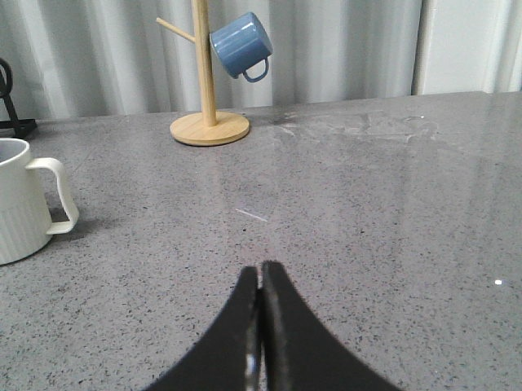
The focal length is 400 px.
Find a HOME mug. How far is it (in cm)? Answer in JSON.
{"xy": [241, 45], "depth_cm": 54.9}
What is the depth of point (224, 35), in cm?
55.1
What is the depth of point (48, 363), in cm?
26.3
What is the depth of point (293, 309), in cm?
8.7
